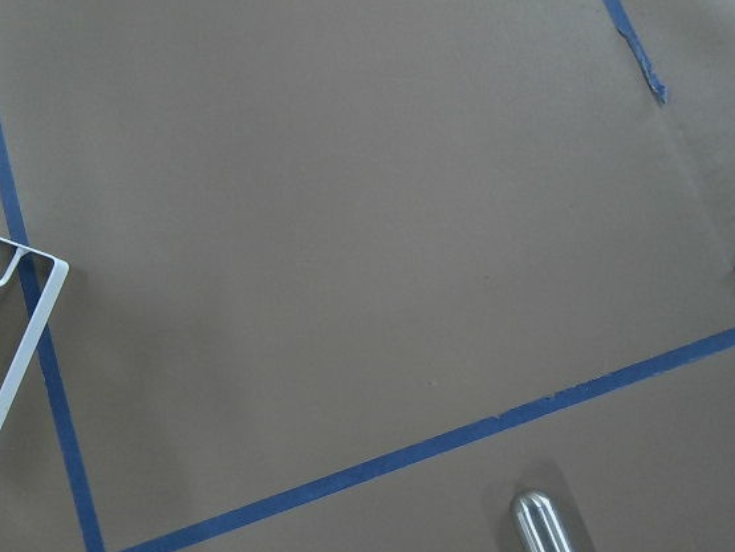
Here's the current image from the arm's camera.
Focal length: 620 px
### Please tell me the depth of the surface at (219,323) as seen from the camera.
about 14.3 inches

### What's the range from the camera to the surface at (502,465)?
about 13.4 inches

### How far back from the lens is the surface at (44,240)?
about 14.9 inches

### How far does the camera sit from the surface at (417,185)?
about 14.9 inches

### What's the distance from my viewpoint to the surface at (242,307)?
about 14.4 inches

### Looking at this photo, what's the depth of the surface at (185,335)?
about 14.3 inches

